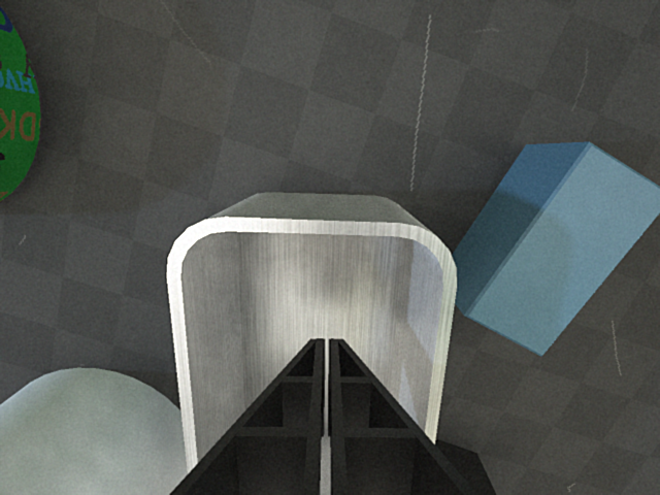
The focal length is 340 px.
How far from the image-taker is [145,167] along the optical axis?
0.392ft

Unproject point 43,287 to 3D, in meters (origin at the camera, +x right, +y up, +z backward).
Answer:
(-0.111, -0.015, -0.132)

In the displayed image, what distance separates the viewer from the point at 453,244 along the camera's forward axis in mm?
125

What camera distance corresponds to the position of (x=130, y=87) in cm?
11.3

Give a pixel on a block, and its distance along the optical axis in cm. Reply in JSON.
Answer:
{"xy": [550, 239], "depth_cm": 9.2}

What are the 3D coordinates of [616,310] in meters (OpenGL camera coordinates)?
(0.110, -0.024, -0.131)

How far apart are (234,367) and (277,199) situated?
65 millimetres

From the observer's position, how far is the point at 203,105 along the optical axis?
114 mm

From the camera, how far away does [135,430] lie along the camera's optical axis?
0.13 meters

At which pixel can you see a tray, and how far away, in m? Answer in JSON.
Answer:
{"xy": [304, 296], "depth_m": 0.128}

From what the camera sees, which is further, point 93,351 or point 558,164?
point 93,351

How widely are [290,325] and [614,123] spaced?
0.13 metres

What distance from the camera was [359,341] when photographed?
0.13 m

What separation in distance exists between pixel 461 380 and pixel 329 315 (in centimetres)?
6.2

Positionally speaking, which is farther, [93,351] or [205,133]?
[93,351]

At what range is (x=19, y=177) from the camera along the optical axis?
114mm

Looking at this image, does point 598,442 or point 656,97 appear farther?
point 598,442

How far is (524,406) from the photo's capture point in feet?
0.47

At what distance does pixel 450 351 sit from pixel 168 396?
119mm
